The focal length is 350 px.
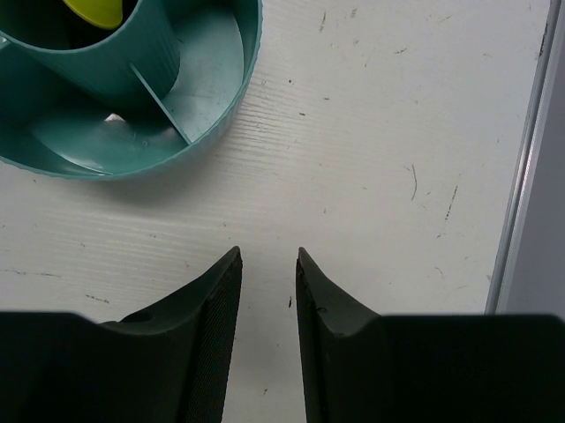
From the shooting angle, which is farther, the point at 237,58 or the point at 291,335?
the point at 291,335

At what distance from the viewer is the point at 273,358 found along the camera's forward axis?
26.7 cm

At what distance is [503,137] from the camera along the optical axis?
0.941 feet

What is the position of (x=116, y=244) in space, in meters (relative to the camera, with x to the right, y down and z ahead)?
(-0.115, 0.019, 0.239)

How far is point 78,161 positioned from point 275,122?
0.13 m

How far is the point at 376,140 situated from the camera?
10.49 inches

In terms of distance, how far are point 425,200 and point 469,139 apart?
6.2 cm

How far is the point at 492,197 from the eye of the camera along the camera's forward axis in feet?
0.95

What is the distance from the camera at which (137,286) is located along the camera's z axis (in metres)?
0.24

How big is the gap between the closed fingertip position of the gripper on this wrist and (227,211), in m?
0.11

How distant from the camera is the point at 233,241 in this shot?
0.25 meters

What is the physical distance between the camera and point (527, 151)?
295mm

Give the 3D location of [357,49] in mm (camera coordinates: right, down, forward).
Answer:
(56, -126, 258)

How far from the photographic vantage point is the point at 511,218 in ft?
0.98

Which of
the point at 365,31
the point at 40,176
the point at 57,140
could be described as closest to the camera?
the point at 57,140

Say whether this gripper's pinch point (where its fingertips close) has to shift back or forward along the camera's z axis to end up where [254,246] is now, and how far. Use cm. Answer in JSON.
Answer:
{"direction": "forward", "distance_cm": 10.7}

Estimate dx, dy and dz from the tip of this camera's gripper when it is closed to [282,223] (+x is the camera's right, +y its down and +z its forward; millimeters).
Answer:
(6, -12, 109)

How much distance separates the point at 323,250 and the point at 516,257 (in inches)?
7.54

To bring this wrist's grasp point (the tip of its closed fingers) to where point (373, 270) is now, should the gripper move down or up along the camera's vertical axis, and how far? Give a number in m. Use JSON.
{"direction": "down", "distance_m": 0.026}

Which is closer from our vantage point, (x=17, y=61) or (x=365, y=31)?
(x=17, y=61)

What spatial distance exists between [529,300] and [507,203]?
0.311 ft

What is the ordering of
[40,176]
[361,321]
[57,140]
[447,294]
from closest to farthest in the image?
[361,321]
[57,140]
[40,176]
[447,294]

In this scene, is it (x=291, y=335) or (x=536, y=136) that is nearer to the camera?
(x=291, y=335)

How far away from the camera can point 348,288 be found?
0.27 m

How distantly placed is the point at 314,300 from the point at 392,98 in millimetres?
223

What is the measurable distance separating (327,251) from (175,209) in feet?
0.38

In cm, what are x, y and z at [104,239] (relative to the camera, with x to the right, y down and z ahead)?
(-12.3, 1.6, 23.7)
